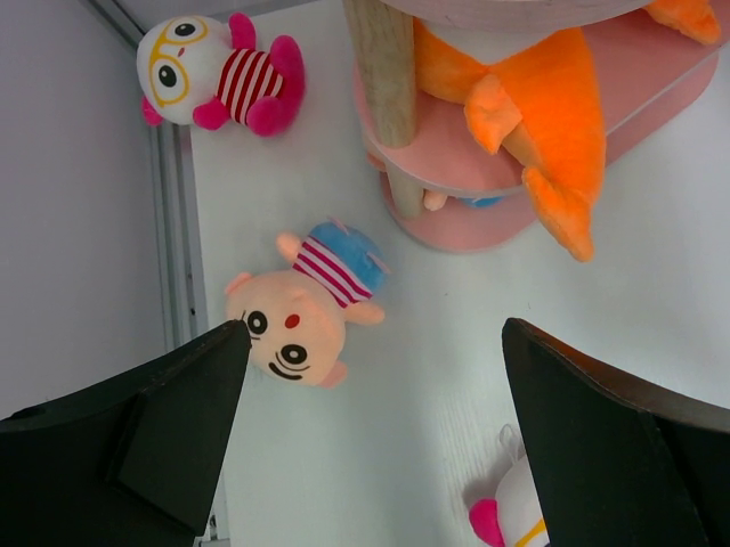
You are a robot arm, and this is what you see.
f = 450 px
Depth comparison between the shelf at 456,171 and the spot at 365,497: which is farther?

spot at 365,497

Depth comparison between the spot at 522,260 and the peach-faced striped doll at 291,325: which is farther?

spot at 522,260

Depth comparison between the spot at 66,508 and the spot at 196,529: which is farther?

spot at 196,529

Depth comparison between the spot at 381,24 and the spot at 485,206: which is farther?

spot at 485,206

